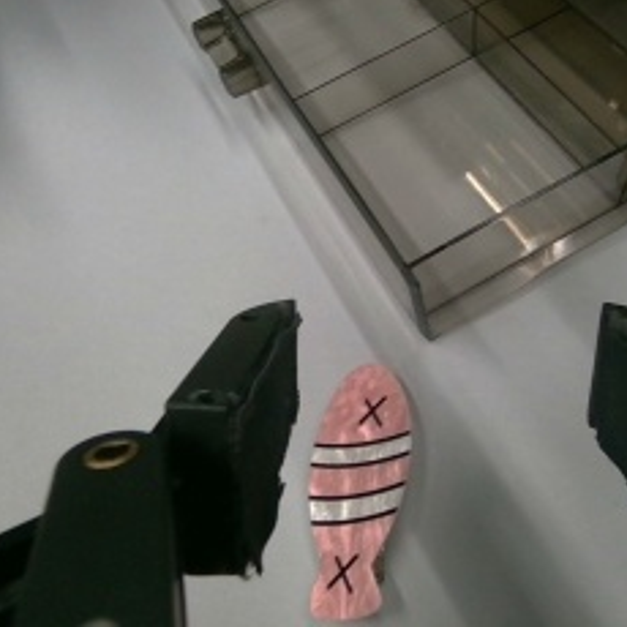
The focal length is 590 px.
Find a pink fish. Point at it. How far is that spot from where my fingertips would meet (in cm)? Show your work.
Where the fingertips would meet: at (433, 334), depth ~ 11.2 cm
Pink fish: at (361, 456), depth ~ 13.6 cm
Forward = object depth - fingertip depth = 13.6 - 11.2 = 2.4 cm
Right of the fingertips ~ -1.5 cm
Down from the fingertips ~ 2.9 cm
Straight-line distance = sqrt(forward**2 + right**2 + down**2) = sqrt(2.4**2 + (-1.5)**2 + 2.9**2) = 4.1 cm
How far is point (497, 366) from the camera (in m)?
0.147
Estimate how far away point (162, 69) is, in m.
0.213
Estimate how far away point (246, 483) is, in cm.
6.9
